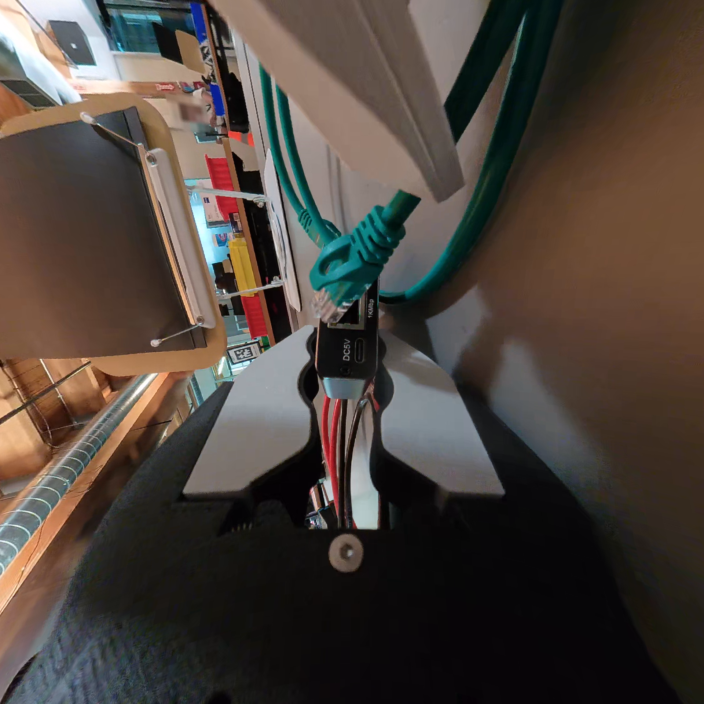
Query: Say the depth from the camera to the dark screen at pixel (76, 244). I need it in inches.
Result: 15.6
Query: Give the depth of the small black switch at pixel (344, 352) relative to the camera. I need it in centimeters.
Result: 10.1
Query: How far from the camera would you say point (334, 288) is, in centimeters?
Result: 8.6
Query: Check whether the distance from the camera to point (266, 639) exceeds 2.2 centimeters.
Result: Yes
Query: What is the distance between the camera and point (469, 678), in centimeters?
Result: 3.8
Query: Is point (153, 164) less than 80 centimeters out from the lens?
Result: Yes
